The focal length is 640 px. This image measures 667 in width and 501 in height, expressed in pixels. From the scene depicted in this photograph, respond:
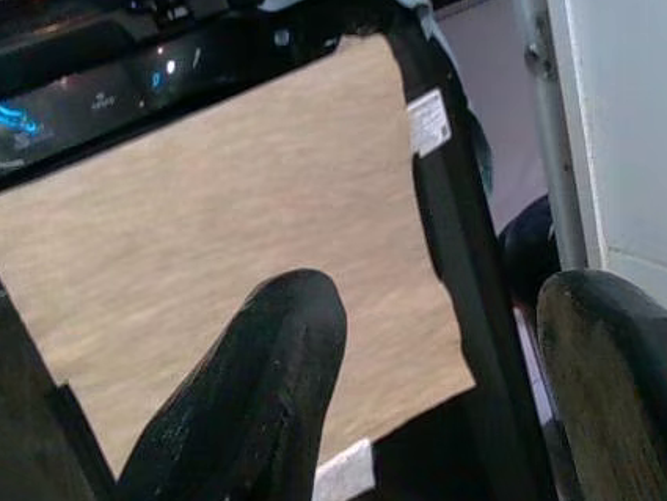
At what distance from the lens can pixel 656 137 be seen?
1.666 ft

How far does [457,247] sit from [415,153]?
10.3 centimetres

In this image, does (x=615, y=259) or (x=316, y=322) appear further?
(x=615, y=259)

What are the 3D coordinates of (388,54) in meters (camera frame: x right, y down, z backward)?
(0.045, -0.158, -0.508)

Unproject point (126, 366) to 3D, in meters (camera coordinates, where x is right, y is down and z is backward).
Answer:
(-0.147, 0.083, -0.471)

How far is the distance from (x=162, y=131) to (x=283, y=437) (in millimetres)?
419

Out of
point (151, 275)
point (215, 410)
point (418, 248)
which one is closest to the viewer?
point (215, 410)

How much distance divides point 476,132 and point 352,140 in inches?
6.04

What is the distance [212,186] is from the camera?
1.553 ft

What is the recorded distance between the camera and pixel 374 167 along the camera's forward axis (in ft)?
1.713

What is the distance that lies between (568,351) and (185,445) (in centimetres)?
5.5

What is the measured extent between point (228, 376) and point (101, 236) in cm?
40.5

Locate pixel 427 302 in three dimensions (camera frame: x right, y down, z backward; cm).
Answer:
(8.6, 4.7, -57.3)

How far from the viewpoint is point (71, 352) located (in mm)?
455

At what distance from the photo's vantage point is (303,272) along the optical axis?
3.80 inches

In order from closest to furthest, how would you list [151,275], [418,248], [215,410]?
[215,410] < [151,275] < [418,248]

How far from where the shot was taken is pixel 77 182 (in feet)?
1.444

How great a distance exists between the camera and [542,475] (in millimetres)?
764

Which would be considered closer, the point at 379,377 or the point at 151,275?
the point at 151,275

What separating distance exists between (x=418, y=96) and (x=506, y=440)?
406 mm

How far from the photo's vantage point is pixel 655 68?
477 mm

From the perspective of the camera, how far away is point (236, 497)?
5.9cm

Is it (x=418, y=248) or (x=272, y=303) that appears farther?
(x=418, y=248)
